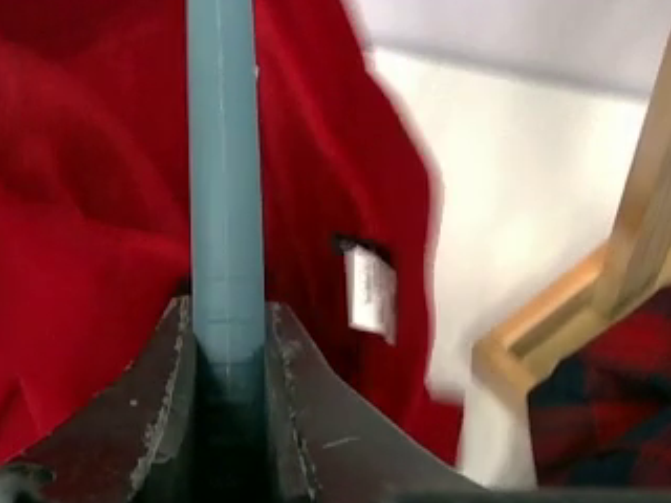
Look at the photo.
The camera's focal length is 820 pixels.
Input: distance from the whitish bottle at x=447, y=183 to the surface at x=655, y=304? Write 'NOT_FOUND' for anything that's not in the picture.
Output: NOT_FOUND
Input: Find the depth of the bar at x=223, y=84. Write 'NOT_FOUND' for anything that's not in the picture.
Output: ~13.0 cm.
